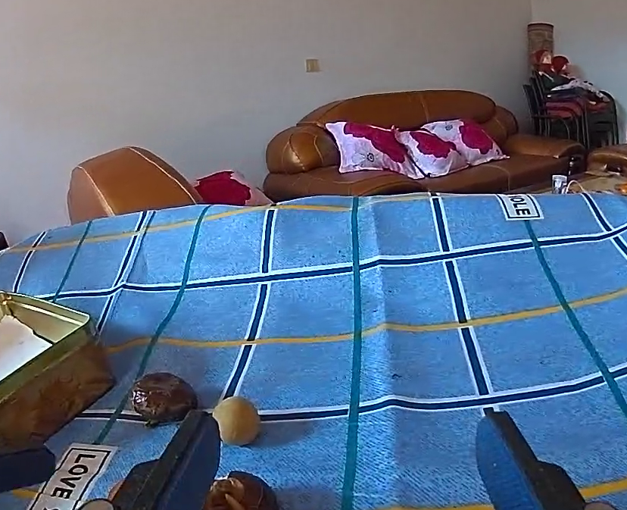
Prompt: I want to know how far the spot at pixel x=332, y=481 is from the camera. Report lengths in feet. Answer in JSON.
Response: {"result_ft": 0.7}

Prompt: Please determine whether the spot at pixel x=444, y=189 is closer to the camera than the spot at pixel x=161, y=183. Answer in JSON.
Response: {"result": false}

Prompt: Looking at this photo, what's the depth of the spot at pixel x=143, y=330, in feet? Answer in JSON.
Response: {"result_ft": 1.2}

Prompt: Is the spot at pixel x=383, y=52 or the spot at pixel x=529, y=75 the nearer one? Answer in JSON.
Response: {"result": "spot at pixel x=383, y=52"}

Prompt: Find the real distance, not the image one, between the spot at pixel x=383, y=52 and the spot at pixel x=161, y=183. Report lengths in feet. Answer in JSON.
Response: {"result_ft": 7.5}

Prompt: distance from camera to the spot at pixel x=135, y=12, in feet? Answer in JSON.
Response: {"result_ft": 7.3}

